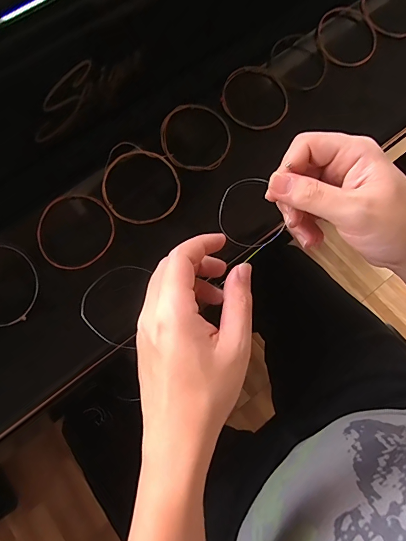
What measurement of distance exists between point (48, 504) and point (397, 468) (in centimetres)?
103.5

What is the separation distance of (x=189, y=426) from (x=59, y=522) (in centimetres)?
105.2

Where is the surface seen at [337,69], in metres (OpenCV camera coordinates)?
(0.149, -0.223, 0.404)

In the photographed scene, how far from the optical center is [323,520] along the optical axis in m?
0.283

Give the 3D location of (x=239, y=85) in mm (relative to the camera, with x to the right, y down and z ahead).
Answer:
(43, -216, 425)

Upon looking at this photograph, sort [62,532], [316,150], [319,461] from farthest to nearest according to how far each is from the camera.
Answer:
[62,532] > [319,461] > [316,150]

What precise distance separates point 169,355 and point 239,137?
1.043 ft

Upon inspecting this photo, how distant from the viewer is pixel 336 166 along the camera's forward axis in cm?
24.1

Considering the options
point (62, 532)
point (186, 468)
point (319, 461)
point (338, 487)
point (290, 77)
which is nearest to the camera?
point (186, 468)

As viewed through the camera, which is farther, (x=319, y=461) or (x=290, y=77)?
(x=290, y=77)

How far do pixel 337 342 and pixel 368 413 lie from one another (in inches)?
5.71

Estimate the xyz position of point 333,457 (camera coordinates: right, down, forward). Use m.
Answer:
(0.126, 0.180, 0.353)

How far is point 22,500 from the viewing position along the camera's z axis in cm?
98.5

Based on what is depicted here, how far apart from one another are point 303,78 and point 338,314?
333 millimetres

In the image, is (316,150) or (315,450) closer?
(316,150)

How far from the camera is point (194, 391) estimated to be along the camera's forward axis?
8.40 inches

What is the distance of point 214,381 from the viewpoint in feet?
0.713

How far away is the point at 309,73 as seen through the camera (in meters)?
0.408

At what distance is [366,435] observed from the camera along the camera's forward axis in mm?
363

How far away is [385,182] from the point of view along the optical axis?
224mm

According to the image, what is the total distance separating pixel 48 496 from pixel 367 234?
1138 millimetres

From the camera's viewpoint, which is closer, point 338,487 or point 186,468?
point 186,468

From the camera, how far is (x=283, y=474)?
1.257 ft
